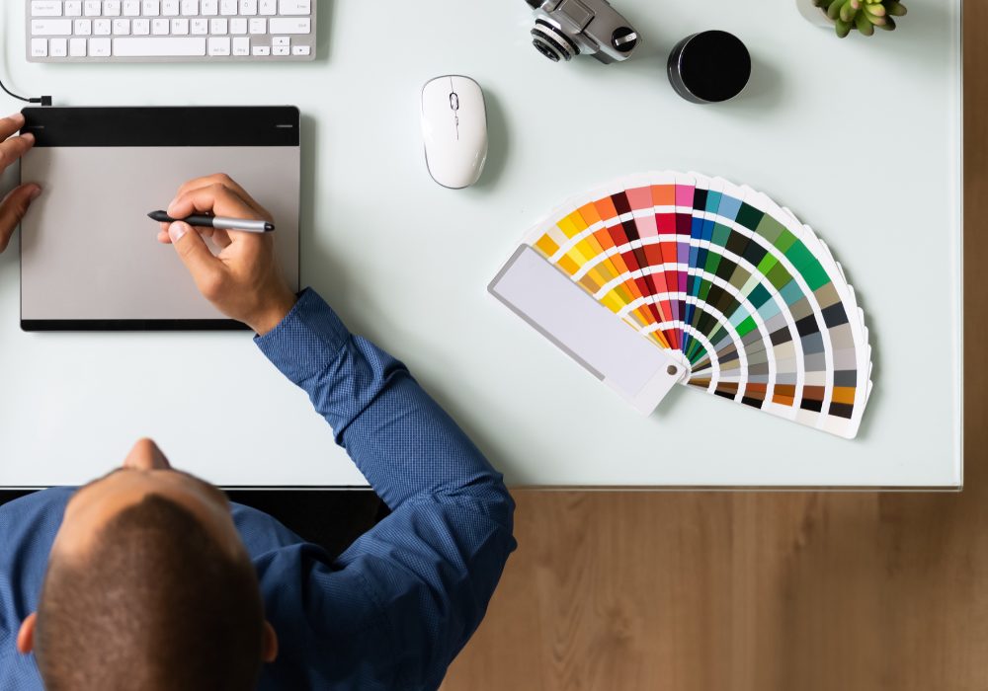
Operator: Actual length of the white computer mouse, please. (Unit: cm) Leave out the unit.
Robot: 10.4
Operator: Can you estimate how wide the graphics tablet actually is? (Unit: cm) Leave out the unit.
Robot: 23.3
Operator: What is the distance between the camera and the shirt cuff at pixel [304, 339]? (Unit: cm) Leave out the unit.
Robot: 94.6
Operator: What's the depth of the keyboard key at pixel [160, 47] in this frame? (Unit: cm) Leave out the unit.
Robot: 98.4
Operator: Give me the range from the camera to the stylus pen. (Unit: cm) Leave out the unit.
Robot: 92.2
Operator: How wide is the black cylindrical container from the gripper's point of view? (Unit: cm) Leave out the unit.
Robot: 6.5
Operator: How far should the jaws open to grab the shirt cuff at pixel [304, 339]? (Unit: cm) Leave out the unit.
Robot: 7.2
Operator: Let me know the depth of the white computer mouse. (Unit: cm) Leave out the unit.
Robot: 96.3
